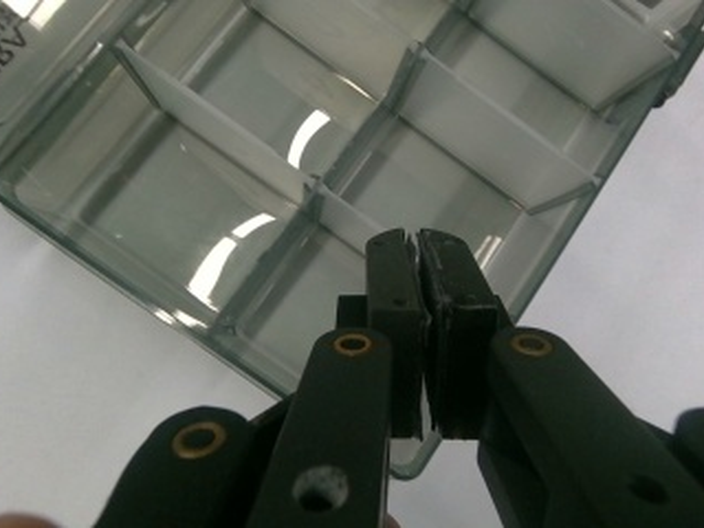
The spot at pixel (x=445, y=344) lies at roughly 3.1 inches from the camera.
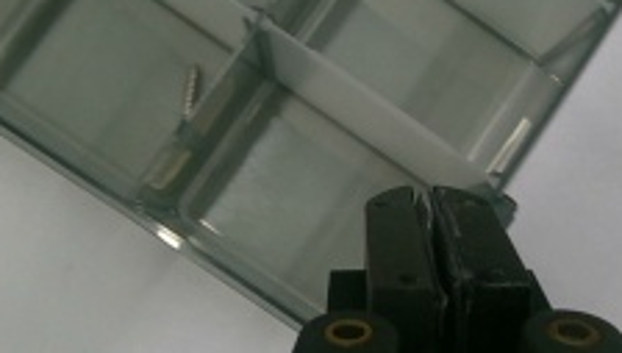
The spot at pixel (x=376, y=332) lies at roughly 2.8 inches from the camera.
